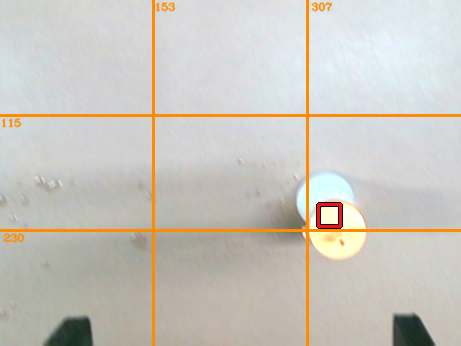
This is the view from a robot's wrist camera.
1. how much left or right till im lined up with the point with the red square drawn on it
It's 0.062 metres to the right.
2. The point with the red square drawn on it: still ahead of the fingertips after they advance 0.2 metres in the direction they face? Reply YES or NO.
YES.
